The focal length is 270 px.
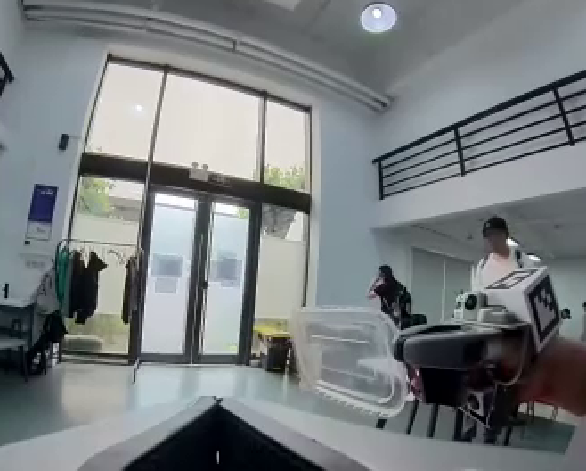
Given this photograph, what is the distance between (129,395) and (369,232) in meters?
4.26

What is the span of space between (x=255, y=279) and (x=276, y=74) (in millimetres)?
3332

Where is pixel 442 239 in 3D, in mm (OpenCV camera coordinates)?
(3330, 48, 6010)

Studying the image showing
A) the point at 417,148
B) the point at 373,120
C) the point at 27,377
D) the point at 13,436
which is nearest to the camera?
the point at 13,436

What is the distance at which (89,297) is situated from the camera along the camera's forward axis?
88.03 inches

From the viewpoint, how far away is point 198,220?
3503 millimetres

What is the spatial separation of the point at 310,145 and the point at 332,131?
45.7 centimetres

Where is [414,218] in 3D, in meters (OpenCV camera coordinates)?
(1.891, -0.279, 4.301)

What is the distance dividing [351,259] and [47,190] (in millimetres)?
4409

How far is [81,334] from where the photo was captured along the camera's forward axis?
95.15 inches

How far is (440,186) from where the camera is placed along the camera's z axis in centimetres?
408.0

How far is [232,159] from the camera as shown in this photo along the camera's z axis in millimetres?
3914

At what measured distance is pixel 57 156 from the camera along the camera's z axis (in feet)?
7.74

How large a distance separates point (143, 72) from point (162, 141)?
4.132ft

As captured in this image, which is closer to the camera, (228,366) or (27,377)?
(27,377)

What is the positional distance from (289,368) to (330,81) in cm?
455.5

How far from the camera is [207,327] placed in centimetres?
334.9

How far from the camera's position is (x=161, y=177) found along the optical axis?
3257mm

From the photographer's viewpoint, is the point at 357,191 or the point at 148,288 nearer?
the point at 148,288

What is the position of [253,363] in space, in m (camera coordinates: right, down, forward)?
(-0.497, 1.830, 3.599)

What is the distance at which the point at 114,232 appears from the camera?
9.349 ft

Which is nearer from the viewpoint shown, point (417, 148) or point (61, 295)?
point (61, 295)

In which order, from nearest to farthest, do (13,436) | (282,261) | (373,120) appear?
(13,436) → (282,261) → (373,120)
